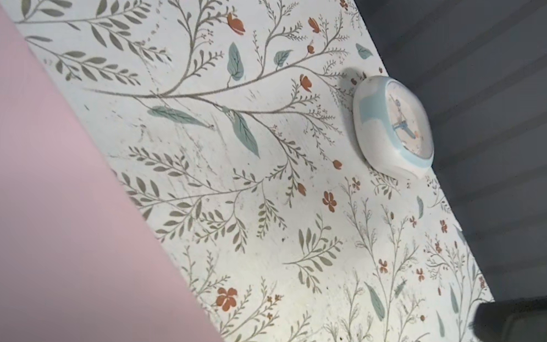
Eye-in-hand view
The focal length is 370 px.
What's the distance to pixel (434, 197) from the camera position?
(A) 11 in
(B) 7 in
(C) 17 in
(C) 17 in
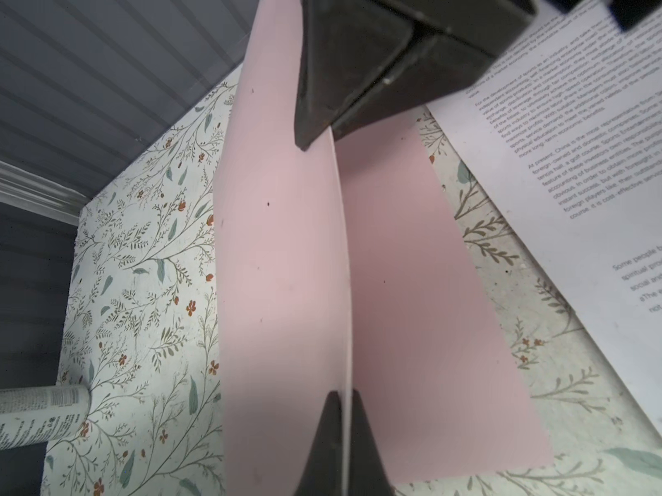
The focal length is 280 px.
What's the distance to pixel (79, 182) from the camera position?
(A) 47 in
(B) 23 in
(B) 23 in
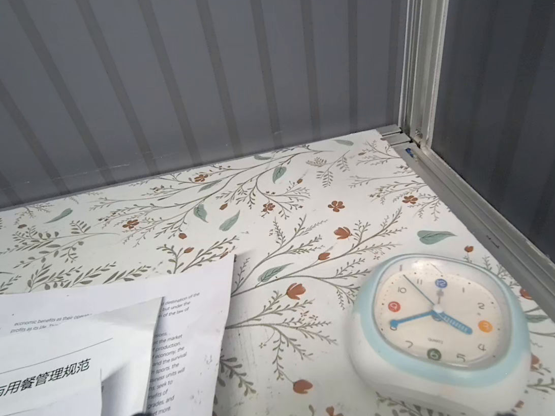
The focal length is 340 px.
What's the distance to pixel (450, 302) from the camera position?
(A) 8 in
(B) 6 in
(A) 8 in
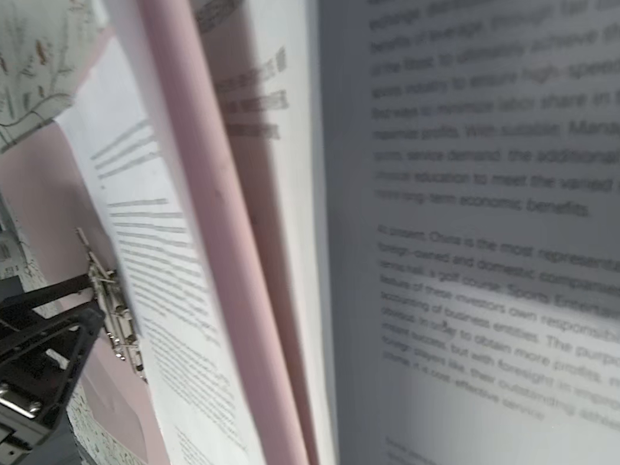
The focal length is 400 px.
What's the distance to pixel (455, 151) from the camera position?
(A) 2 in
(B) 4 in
(B) 4 in
